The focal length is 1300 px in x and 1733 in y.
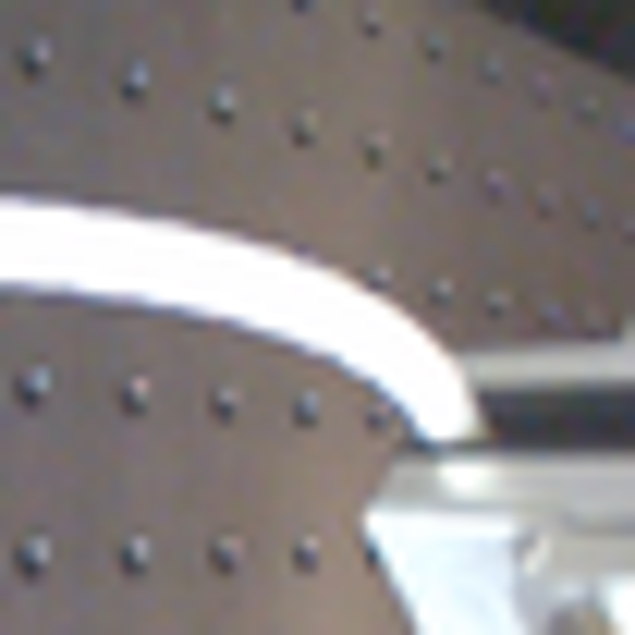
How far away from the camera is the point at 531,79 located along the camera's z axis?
0.388 metres

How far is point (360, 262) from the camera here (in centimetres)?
32.7

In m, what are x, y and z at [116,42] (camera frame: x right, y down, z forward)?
(-0.043, -0.045, 0.275)

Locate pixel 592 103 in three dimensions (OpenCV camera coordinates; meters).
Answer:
(0.089, -0.052, 0.413)

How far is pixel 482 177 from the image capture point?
1.204 feet

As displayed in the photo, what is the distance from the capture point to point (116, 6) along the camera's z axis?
0.905 ft

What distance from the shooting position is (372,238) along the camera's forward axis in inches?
13.02

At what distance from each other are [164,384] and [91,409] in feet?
0.066

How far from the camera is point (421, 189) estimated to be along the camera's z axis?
0.346 meters

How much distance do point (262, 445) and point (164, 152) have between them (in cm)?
5.6

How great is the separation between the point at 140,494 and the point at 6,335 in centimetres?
4.1

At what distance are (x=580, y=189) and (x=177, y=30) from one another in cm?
16.2

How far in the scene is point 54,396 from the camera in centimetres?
25.8

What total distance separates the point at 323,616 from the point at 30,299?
3.85 inches

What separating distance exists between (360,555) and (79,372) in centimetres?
9.0

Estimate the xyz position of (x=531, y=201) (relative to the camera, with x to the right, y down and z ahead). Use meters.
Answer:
(0.063, -0.026, 0.383)

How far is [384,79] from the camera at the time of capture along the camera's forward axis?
339 mm

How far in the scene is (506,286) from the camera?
371 mm
